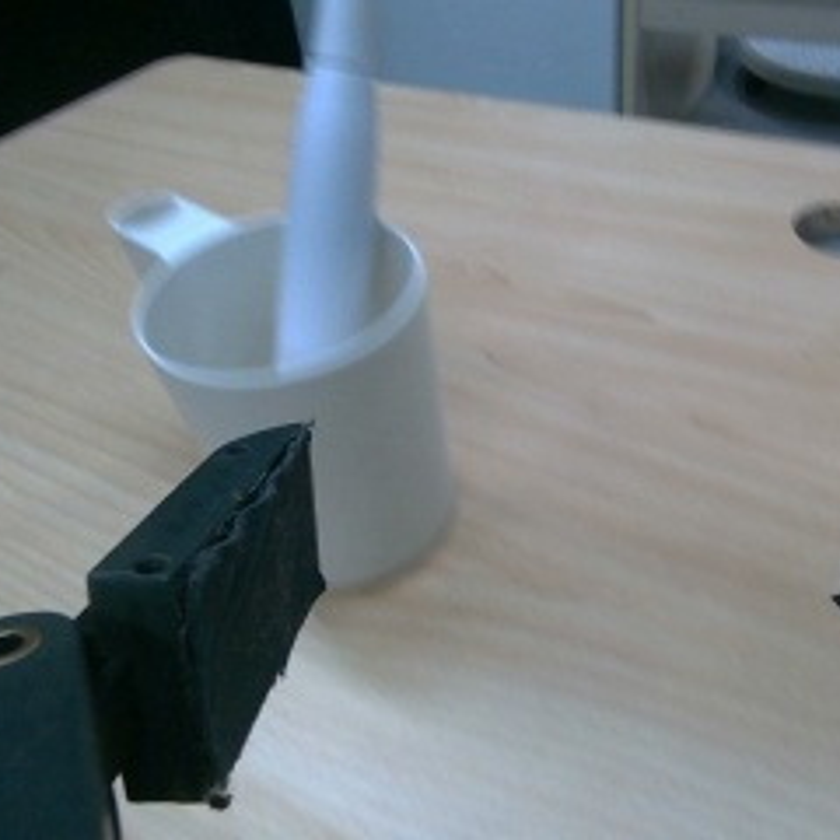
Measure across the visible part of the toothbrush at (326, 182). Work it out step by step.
True size ~ 2.3 cm
Opposite edges: (292, 179), (372, 186)
Size in pixels = sqrt((372 - 292)**2 + (186 - 179)**2) = 80 px
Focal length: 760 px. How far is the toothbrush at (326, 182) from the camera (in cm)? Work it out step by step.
Depth = focal length * true size / size in pixels = 760 * 2.3 / 80 = 21.8 cm
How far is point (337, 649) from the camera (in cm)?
23.2
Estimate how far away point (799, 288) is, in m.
0.340
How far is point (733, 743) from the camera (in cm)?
20.3
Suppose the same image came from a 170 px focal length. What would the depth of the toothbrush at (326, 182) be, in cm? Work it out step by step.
Depth = focal length * true size / size in pixels = 170 * 2.3 / 80 = 4.9 cm
